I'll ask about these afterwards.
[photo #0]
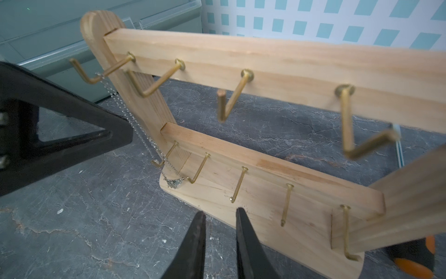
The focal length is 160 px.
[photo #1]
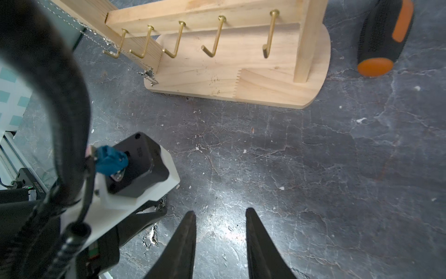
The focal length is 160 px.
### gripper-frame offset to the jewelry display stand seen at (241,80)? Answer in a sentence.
For the tool tip to get to the jewelry display stand seen at (241,80), move it 2.5 cm to the right, 5.9 cm up and 13.4 cm forward.

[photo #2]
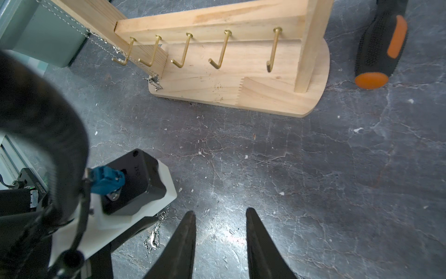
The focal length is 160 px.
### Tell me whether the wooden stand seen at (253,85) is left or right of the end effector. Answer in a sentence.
Relative to the end effector, the wooden stand seen at (253,85) falls on the right.

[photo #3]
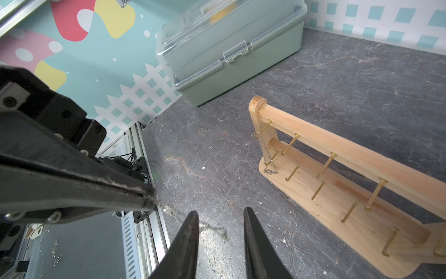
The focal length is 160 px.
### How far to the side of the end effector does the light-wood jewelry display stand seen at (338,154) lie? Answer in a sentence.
The left-right offset of the light-wood jewelry display stand seen at (338,154) with respect to the end effector is 12.1 cm to the right.

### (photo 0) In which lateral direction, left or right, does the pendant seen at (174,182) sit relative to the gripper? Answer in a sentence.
Relative to the end effector, the pendant seen at (174,182) falls on the left.

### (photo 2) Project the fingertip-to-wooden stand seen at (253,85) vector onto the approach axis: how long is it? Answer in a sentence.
The along-axis distance from the fingertips to the wooden stand seen at (253,85) works out to 13.6 cm.

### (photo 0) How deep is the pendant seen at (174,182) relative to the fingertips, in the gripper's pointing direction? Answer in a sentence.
The remaining forward travel before the fingers are even with the pendant seen at (174,182) is 10.6 cm.

